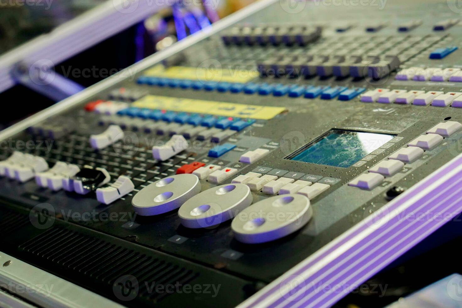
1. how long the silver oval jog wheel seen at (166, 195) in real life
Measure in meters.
About 0.062 metres.
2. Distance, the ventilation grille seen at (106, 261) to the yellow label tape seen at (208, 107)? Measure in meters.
About 0.292 metres.
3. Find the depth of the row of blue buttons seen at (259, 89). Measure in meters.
About 0.919 metres.
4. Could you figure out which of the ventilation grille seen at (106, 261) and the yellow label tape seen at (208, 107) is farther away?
The yellow label tape.
